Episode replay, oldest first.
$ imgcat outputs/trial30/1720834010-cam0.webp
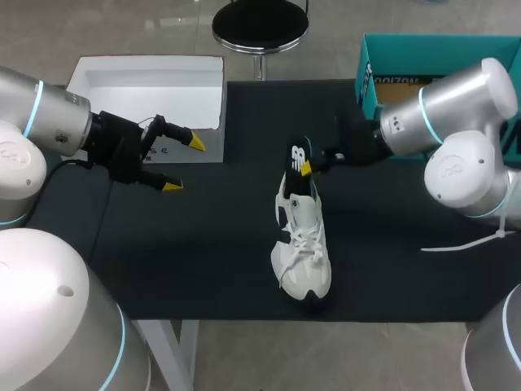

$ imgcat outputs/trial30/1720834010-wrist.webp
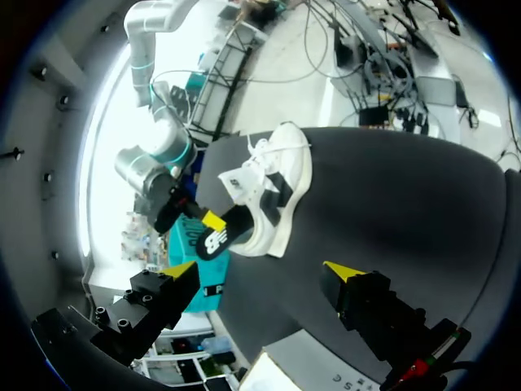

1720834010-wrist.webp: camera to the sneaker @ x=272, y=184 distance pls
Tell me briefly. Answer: Looks like 31.5 centimetres.
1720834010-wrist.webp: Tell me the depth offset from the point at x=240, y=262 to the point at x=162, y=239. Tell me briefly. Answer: Roughly 217.4 centimetres farther from the camera.
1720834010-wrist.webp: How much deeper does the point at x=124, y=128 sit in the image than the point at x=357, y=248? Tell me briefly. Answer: 186.2 centimetres behind.
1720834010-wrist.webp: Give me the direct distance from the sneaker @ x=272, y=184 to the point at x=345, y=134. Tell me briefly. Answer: 16.7 centimetres
